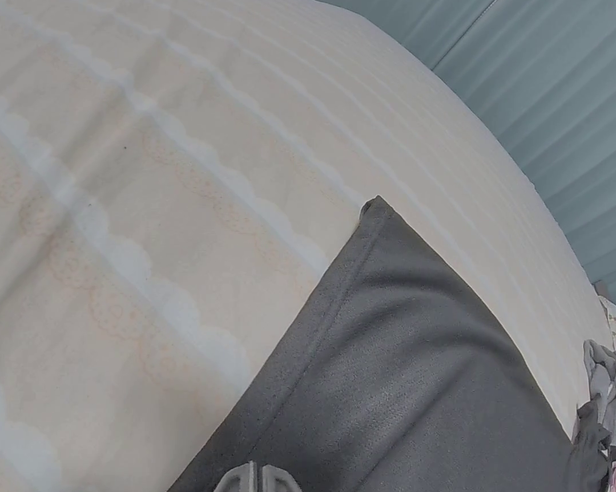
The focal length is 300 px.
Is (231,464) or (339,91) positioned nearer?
(231,464)

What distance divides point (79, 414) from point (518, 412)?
1.012 ft

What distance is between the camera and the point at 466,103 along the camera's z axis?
128.3 centimetres

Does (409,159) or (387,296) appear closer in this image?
(387,296)

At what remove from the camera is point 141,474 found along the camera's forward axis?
0.070 meters

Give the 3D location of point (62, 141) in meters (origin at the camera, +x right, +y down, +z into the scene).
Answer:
(-0.124, -0.063, 0.126)

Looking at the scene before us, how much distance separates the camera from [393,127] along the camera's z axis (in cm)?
35.8

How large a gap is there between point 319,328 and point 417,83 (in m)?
0.704

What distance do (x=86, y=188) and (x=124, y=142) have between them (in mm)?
40

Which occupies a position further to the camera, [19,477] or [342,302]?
[342,302]

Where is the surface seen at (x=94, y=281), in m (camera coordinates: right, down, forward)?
(-0.084, 0.010, 0.099)

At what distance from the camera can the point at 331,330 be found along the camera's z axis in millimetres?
143

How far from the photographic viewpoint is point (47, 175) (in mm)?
111

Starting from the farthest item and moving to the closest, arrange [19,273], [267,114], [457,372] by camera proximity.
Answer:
1. [267,114]
2. [457,372]
3. [19,273]

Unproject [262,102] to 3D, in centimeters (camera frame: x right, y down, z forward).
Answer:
(-3.3, -11.7, 23.6)

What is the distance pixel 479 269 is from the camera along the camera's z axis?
285mm

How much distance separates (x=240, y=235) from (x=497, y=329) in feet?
0.732

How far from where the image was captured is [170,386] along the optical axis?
93mm

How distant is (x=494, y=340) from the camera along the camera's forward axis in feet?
0.723

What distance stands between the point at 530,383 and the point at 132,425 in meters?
0.330

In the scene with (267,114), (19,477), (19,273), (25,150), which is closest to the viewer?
(19,477)

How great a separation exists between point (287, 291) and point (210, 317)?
0.140 ft

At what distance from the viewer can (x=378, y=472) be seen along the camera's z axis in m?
0.113
